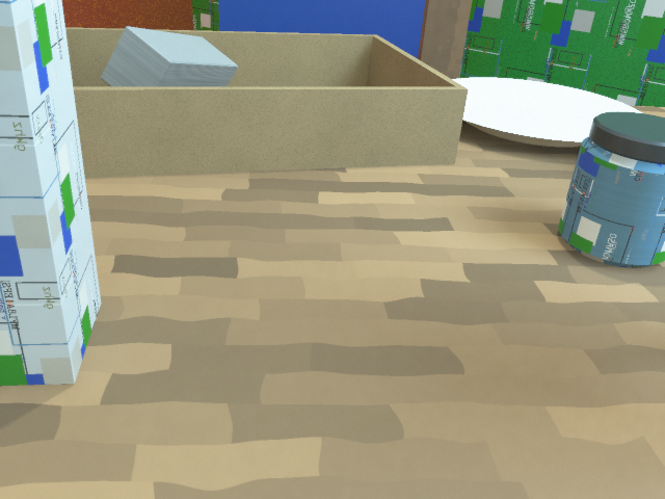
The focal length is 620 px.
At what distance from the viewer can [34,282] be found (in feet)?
0.915

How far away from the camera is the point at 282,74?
78.6cm

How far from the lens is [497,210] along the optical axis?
53.1cm

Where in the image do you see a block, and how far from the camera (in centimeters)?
(166, 61), 55.2 centimeters

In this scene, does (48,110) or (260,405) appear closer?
(48,110)

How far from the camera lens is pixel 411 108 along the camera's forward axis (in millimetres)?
581

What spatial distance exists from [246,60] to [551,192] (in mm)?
405

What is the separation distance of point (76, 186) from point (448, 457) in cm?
22.4

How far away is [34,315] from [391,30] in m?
1.632

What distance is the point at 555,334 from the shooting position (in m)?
0.378

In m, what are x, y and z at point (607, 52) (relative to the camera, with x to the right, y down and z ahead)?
(1.118, -0.801, 2.528)

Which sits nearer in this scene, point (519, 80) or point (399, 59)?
point (399, 59)

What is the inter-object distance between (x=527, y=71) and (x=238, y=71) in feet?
7.388

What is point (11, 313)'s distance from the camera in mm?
285

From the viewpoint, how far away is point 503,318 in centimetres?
38.8

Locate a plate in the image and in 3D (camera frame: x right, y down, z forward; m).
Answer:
[534,110], at (0.262, -0.180, 0.804)

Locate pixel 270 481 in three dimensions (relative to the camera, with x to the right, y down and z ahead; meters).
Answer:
(-0.027, 0.100, 0.267)

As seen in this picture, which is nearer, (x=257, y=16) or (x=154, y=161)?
(x=154, y=161)

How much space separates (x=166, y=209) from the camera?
0.487 metres
